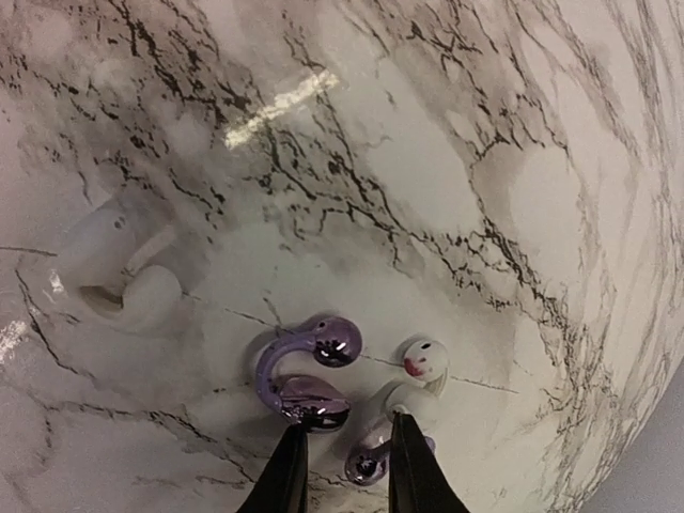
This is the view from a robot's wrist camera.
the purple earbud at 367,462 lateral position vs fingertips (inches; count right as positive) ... 0.4
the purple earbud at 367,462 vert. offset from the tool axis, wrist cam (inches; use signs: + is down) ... 0.6
